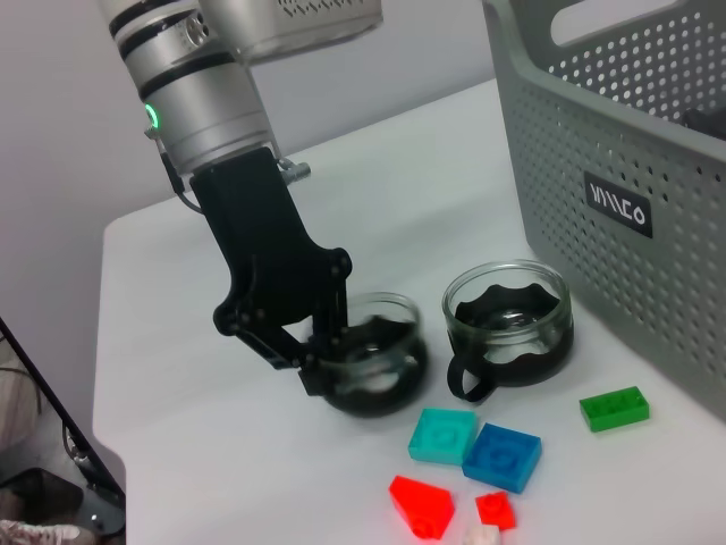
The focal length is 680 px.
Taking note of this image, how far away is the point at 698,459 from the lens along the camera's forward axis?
0.344 meters

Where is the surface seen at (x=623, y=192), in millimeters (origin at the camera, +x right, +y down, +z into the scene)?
(128, -42, 351)

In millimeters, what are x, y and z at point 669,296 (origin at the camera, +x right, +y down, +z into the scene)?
(151, 10, 348)

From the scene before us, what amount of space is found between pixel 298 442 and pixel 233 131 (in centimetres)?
19.5

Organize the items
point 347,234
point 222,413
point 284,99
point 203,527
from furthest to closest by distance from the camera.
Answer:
point 284,99 > point 347,234 > point 222,413 > point 203,527

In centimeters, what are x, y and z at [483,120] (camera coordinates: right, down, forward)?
(12.8, -17.4, 77.4)

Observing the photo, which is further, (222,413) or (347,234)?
(347,234)

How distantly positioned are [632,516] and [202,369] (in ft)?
1.052

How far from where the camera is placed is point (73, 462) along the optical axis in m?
1.592

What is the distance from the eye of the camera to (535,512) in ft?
1.127

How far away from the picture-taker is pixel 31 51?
750mm

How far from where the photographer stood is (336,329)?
16.52 inches

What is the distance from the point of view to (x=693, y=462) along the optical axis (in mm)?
343

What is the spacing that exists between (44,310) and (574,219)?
2.368ft

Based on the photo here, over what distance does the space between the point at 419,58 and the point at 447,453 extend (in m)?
0.613

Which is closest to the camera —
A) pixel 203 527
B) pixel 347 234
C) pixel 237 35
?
pixel 237 35

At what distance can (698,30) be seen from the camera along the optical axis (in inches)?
20.85

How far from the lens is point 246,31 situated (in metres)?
0.306

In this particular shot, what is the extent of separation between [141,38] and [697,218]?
0.278 m

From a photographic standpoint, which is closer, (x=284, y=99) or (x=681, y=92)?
(x=681, y=92)

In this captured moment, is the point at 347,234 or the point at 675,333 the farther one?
the point at 347,234

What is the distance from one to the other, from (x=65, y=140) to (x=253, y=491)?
1.840 ft

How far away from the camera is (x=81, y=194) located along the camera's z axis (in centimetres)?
83.2
